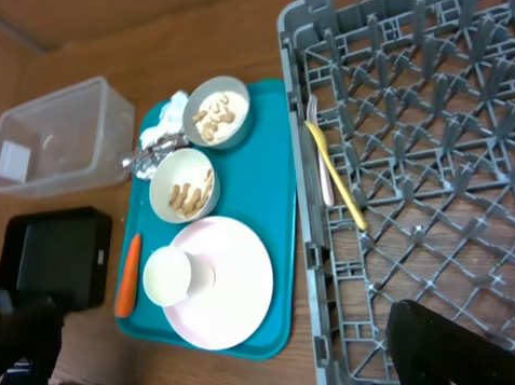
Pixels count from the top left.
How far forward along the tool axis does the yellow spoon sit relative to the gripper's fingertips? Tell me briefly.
36.7 cm along the approach axis.
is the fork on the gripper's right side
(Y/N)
Y
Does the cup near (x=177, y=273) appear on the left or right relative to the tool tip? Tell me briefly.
Left for the cup near (x=177, y=273).
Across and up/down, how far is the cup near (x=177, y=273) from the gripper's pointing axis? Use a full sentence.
It's 6.2 cm left and 22.0 cm down in the gripper's frame.
